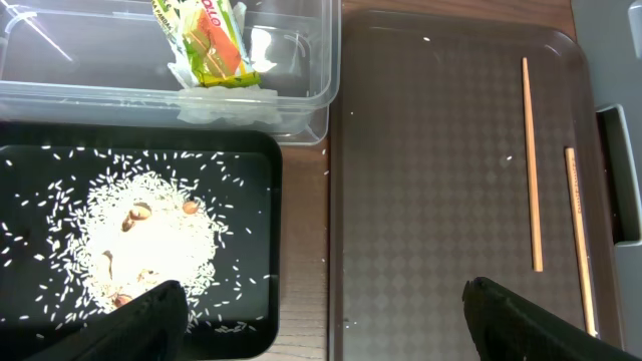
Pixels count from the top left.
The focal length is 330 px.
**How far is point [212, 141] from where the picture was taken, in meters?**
0.306 meters

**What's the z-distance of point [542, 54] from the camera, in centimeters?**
38.2 centimeters

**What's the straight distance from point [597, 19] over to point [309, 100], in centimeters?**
37.9 centimeters

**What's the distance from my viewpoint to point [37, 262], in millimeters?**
279 millimeters

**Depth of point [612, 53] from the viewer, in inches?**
14.1 inches

